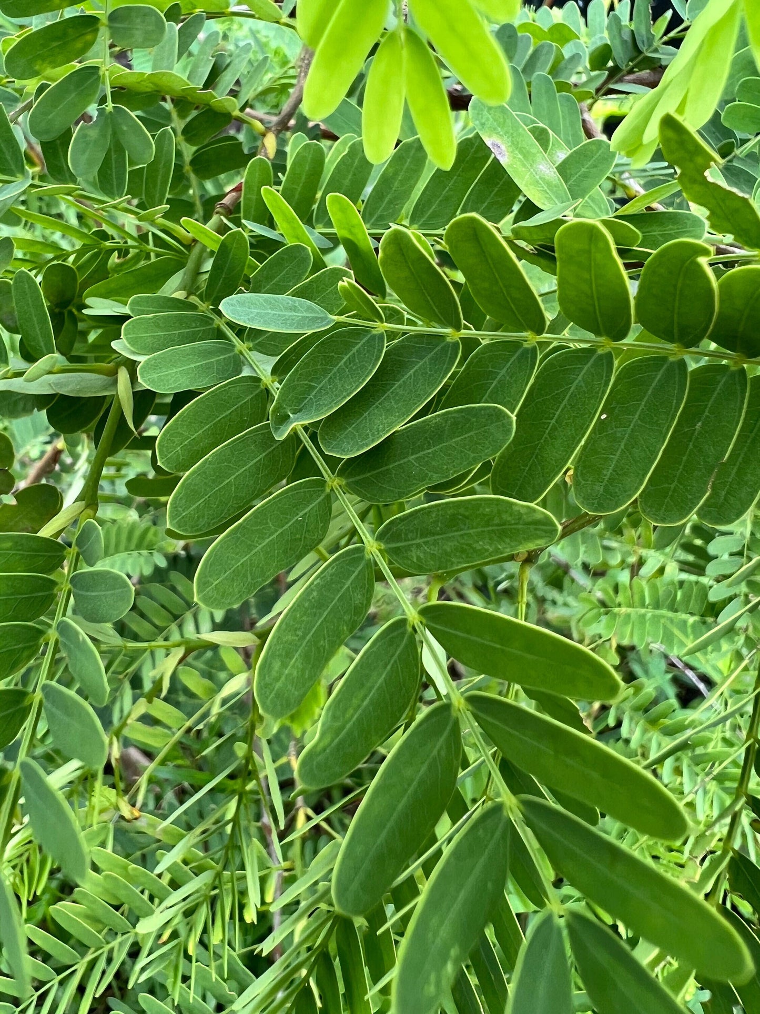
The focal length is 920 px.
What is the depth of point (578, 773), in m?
0.076
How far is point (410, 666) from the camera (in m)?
0.094
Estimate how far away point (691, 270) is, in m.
0.087
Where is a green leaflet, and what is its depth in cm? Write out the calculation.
Position in the image: (637, 893)
Endpoints: (520, 802), (749, 974)
Apparent size = √((749 - 520)² + (974 - 802)²) = 286 px
Physical size ≈ 2.2 cm
Distance from the camera = focal length × physical size / apparent size = 920 × 2.2 / 286 = 7.1 cm
